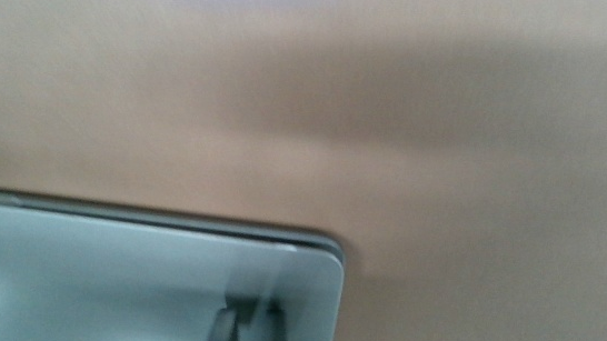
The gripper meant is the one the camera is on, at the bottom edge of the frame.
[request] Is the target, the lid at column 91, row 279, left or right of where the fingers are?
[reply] left
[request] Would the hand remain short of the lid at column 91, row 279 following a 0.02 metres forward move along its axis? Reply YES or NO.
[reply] NO
